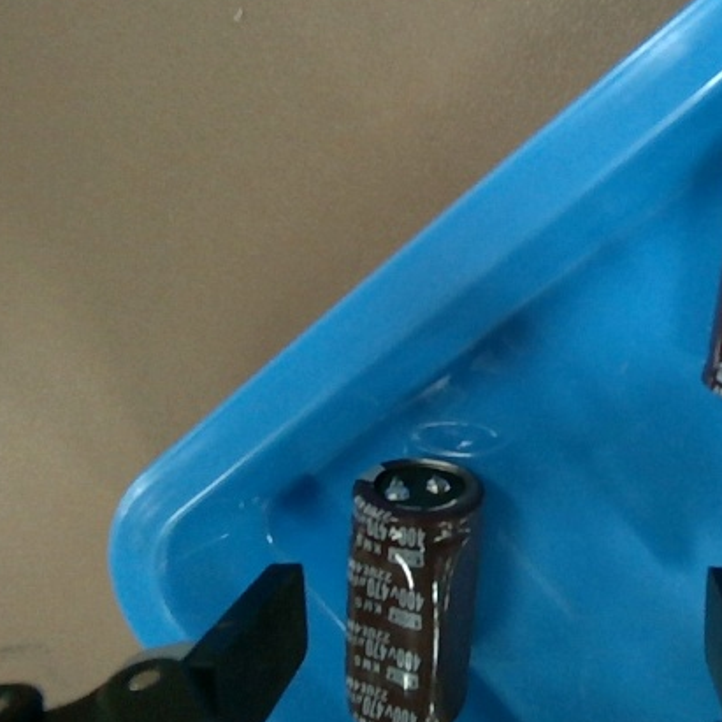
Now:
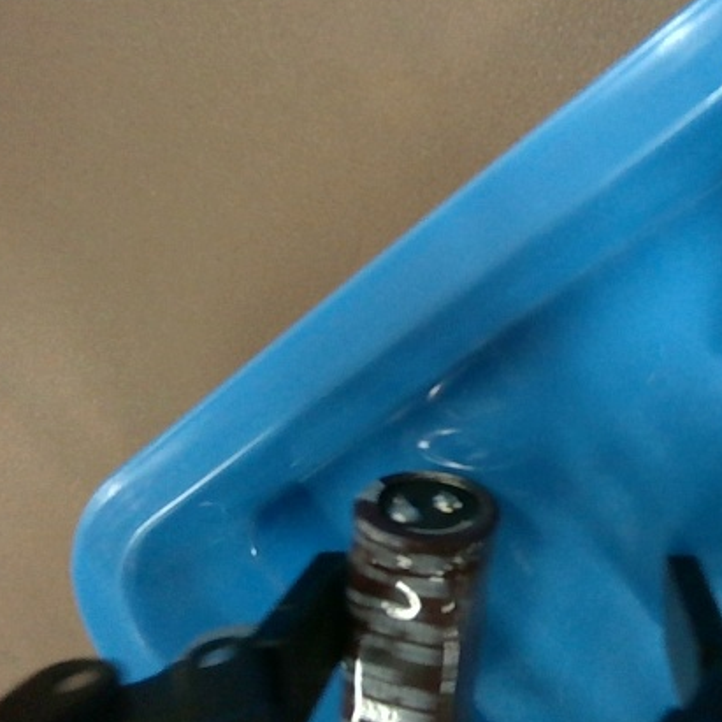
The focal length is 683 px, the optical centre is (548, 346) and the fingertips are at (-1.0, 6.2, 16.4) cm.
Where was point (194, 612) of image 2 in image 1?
[219, 593]
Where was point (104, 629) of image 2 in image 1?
[140, 616]
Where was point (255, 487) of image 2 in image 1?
[271, 479]
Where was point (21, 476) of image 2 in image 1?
[52, 479]
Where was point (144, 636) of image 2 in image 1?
[176, 619]
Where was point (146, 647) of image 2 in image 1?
[179, 627]
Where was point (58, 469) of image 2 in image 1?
[87, 472]
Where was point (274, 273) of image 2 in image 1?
[283, 285]
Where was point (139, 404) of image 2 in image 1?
[162, 409]
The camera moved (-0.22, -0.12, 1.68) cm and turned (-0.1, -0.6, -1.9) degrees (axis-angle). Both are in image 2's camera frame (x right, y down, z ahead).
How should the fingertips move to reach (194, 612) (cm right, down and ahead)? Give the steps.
In image 1: (219, 593)
Lens distortion: small
With the camera's turn undone = (219, 593) rotated by (0.1, 0.6, 1.9) degrees = (220, 580)
Parallax in y = 580 − 612 = -32 px
Pixels from centre = 580 − 346 = 234 px
Depth = (focal length × move down − pixels from centre × move ahead) ÷ parallax = (683 × (-0.12) − 234 × 1.68) ÷ (-32) = (-81.96 − 393.12) ÷ (-32) = -475.08 ÷ (-32) = 14.8 cm
Right of the camera = (x − centre x) × depth ÷ focal length = (194 − 548) × 14.8 ÷ 683 = -7.7 cm
Down from the camera = (y − centre y) × depth ÷ focal length = (612 − 346) × 14.8 ÷ 683 = 5.8 cm
Offset = (right, down, depth) − fingertips = (-7.7, 5.8, 14.8) − (-1.0, 6.2, 16.4) = (-6.7, -0.4, -1.6) cm
Between the fingers? no
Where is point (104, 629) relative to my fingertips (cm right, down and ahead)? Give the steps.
In image 1: (140, 616)
Lens distortion: small
With the camera's turn undone = (140, 616) rotated by (0.1, 0.6, 1.9) degrees = (141, 599)
Parallax in x = 141 − 104 = 37 px
Pixels from centre = 141 − 548 = -407 px
Depth = (focal length × move right − pixels from centre × move ahead) ÷ parallax = (683 × (-0.22) − (-407) × 1.68) ÷ 37 = (-150.26 − (-683.76)) ÷ 37 = 533.5 ÷ 37 = 14.4 cm
Right of the camera = (x − centre x) × depth ÷ focal length = (104 − 548) × 14.4 ÷ 683 = -9.4 cm
Down from the camera = (y − centre y) × depth ÷ focal length = (629 − 346) × 14.4 ÷ 683 = 6.0 cm
Offset = (right, down, depth) − fingertips = (-9.4, 6.0, 14.4) − (-1.0, 6.2, 16.4) = (-8.4, -0.2, -2.0) cm
Between the fingers? no
